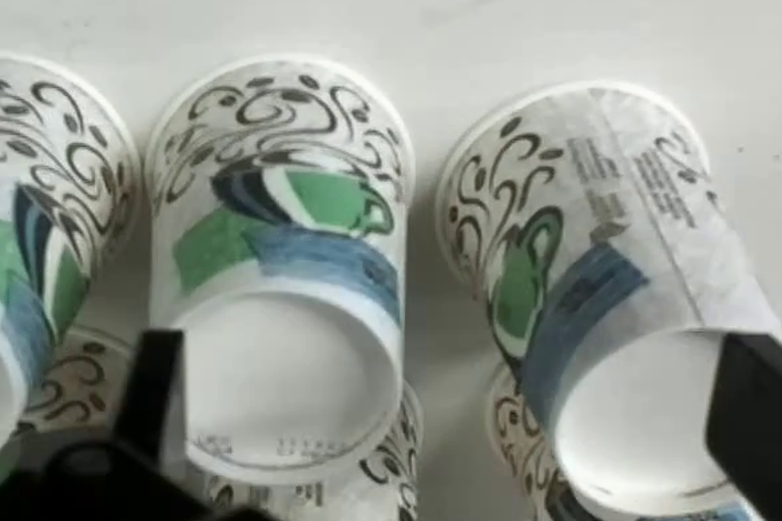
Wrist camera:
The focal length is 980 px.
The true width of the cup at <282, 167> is 63 mm.
